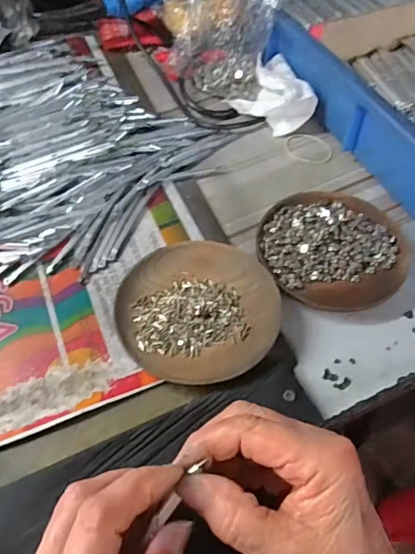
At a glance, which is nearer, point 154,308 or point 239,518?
point 239,518

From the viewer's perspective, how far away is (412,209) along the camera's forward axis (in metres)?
0.400

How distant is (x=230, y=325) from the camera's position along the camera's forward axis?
335mm

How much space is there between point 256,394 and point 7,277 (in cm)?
21.0

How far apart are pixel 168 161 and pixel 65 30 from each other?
0.276 meters

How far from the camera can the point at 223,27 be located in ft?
1.511

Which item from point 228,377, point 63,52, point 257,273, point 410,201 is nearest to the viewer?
point 228,377

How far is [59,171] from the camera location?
15.57 inches

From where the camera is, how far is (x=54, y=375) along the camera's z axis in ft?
1.046

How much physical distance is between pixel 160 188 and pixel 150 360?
0.172 meters

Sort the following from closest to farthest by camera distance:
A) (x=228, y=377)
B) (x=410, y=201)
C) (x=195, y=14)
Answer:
(x=228, y=377)
(x=410, y=201)
(x=195, y=14)

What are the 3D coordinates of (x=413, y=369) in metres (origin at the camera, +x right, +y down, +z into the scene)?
(0.143, 0.064, 0.327)

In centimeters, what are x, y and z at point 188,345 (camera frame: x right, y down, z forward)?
(-1.3, 4.7, 32.4)

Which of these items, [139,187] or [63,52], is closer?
[139,187]

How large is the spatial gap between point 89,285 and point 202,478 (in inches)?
7.67

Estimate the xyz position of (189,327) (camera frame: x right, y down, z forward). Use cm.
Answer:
(-1.2, 3.5, 32.8)

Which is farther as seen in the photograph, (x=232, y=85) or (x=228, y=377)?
(x=232, y=85)

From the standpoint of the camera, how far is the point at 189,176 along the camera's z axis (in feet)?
1.419

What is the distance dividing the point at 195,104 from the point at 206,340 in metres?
0.280

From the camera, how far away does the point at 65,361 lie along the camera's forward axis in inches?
12.84

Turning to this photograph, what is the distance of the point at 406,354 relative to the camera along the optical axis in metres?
0.333

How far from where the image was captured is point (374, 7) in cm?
47.1

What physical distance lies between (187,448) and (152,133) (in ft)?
1.033
